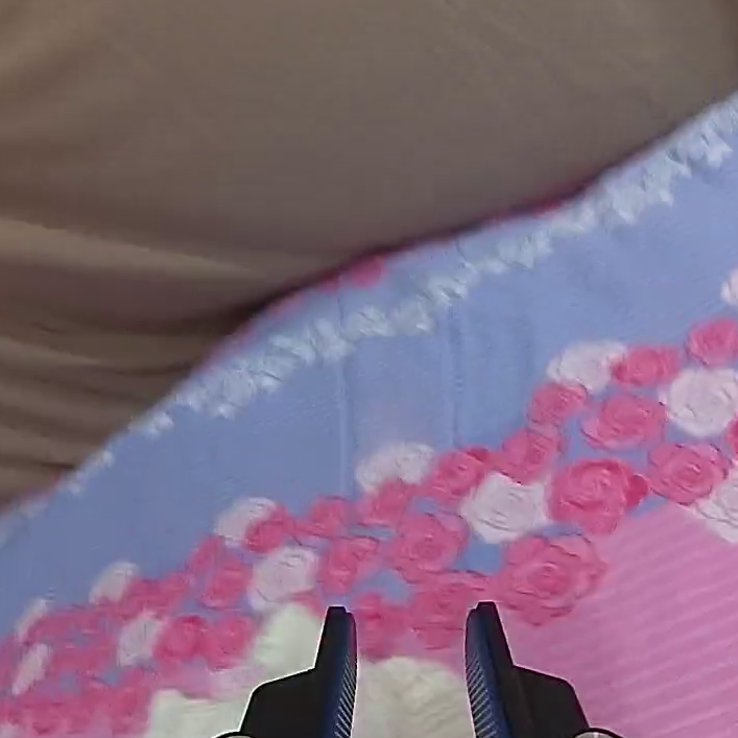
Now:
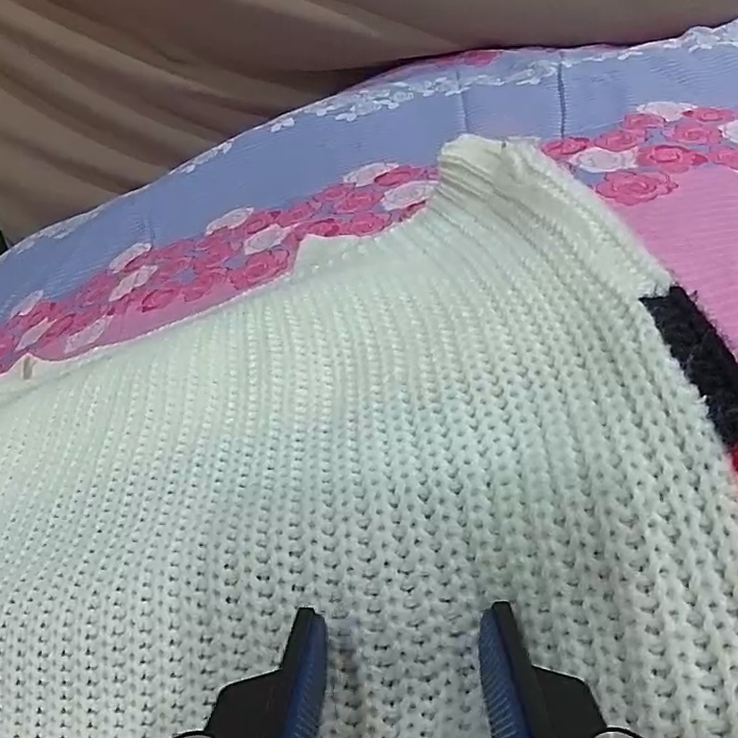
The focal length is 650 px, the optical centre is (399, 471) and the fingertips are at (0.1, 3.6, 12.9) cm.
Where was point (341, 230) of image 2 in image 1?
[205, 646]
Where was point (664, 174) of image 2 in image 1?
[586, 541]
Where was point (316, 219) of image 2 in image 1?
[185, 613]
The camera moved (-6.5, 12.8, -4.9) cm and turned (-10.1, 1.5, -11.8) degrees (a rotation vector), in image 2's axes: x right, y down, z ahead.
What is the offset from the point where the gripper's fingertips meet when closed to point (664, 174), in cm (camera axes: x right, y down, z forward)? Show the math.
Match in image 1: (586, 541)
Lens distortion: too large to triangulate
Estimated depth ≈ 24.5 cm
Right of the camera ≈ 11.6 cm
Down from the camera ≈ -12.9 cm
From the fingertips = (right, down, depth) − fingertips = (11.6, -12.9, 24.5) − (0.1, 3.6, 12.9) = (11.5, -16.5, 11.6) cm
Between the fingers? no
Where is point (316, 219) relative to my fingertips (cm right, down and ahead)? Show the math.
Match in image 1: (185, 613)
Lens distortion: too large to triangulate
Estimated depth ≈ 33.0 cm
Right of the camera ≈ -4.5 cm
Down from the camera ≈ -13.6 cm
From the fingertips = (right, down, depth) − fingertips = (-4.5, -13.6, 33.0) − (0.1, 3.6, 12.9) = (-4.6, -17.2, 20.1) cm
Between the fingers? no
